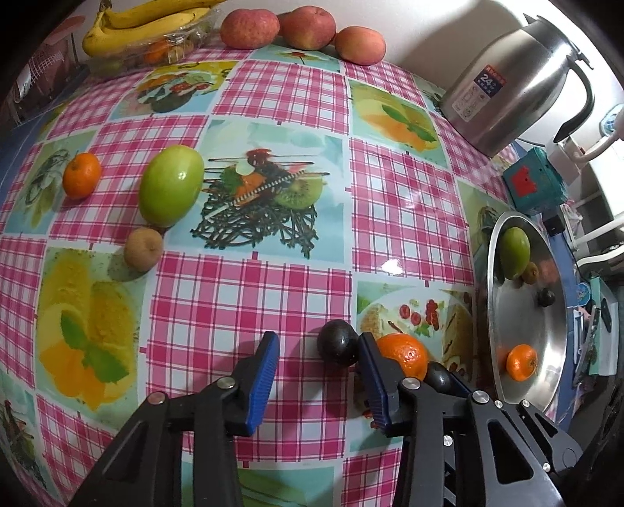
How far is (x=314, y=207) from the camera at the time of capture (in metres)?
0.16

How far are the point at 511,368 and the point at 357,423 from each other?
0.531ft

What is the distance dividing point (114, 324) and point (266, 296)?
0.10m

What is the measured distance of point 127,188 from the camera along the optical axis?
0.13m

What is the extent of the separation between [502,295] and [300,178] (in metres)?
0.23

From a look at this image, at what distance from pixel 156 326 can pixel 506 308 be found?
0.30m

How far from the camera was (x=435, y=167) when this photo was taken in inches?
8.13

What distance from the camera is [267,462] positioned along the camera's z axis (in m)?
0.11

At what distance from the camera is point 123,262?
4.56 inches

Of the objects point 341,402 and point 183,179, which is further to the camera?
point 341,402

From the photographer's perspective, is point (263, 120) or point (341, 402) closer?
point (341, 402)

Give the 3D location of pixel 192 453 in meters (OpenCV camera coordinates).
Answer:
(-0.073, 0.106, 0.098)

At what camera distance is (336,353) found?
0.387 feet

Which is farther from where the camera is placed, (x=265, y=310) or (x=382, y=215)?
(x=382, y=215)

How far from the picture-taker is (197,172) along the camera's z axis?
11.7cm

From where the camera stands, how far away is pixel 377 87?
22.5cm

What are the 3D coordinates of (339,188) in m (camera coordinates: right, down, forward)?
(0.017, -0.063, 0.166)
